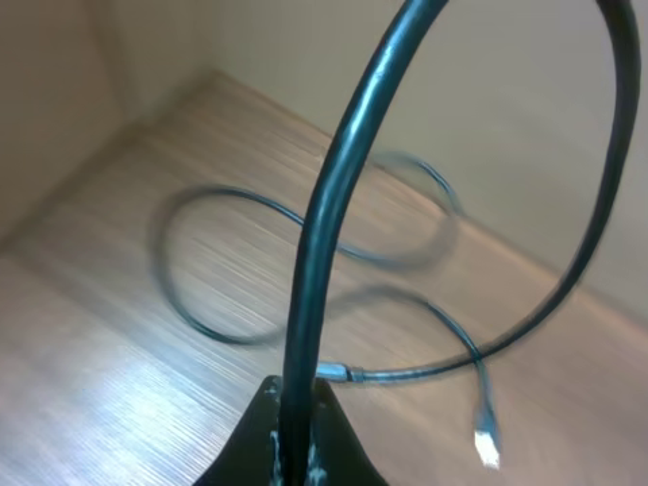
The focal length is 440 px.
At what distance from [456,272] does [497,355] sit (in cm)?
8.2

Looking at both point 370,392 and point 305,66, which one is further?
point 305,66

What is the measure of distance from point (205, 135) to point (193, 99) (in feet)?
0.166

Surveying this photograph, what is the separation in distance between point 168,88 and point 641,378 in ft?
1.701

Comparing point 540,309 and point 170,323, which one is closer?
point 170,323

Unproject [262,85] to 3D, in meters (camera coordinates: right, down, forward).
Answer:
(-0.065, -0.166, 0.459)

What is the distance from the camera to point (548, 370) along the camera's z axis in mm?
393

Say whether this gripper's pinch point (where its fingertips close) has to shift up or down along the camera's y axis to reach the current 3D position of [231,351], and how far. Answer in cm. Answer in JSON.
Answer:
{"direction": "down", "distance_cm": 5.5}

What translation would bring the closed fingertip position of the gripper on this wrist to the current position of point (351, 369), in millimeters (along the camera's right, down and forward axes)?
(29, 71, 270)

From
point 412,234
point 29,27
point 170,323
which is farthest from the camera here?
point 412,234

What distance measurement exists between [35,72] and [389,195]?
317mm

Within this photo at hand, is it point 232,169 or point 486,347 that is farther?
point 232,169

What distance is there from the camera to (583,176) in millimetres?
336

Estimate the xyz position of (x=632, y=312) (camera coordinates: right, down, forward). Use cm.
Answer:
(28.0, 6.3, 41.0)

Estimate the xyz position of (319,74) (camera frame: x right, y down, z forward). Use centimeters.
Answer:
(-0.5, -15.5, 40.5)

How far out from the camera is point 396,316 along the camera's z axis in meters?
0.392

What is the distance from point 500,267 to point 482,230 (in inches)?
1.58

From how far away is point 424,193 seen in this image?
0.446 meters

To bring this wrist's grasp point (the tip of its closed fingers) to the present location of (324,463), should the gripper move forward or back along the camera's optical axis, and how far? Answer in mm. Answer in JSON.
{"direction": "back", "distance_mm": 36}

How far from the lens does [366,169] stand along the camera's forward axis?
0.456 meters

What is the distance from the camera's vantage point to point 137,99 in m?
0.396

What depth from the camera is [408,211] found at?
44.4 centimetres

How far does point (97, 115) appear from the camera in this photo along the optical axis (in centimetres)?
36.7

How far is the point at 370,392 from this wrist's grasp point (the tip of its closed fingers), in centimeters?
28.2

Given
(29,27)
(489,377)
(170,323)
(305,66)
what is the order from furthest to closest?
(305,66) → (489,377) → (170,323) → (29,27)

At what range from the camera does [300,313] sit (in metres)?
0.074

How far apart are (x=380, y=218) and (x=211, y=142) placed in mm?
188
